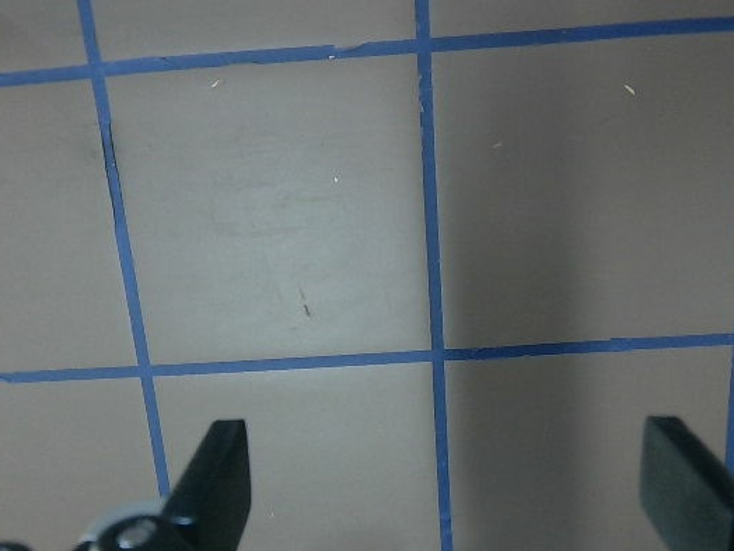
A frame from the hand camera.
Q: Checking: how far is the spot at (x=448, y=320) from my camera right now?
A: 0.520 meters
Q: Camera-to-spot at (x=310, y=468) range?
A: 0.564 meters
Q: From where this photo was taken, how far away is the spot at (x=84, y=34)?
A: 0.479 meters
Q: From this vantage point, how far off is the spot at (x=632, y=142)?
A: 0.474 meters
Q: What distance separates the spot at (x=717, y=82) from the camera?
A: 0.458 meters
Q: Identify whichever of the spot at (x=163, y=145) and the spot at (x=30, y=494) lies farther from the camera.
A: The spot at (x=30, y=494)
